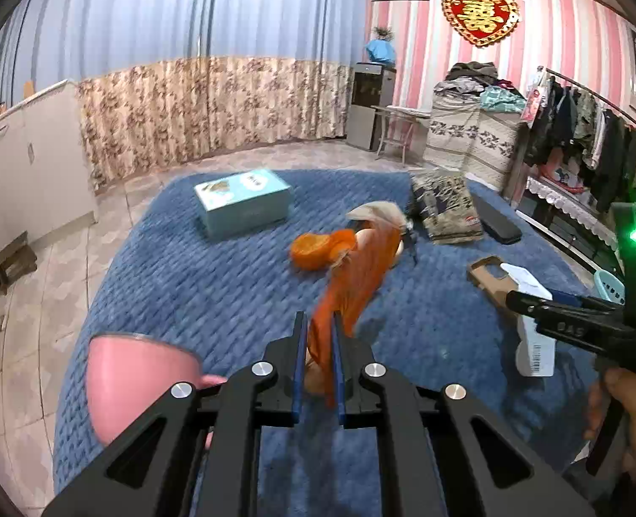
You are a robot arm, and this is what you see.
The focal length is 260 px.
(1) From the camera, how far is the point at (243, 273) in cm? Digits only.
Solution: 25.9
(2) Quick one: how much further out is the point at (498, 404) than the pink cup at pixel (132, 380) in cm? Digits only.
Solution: 5.9
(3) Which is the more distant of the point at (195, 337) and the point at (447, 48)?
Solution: point at (447, 48)
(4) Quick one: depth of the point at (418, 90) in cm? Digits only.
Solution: 226.2
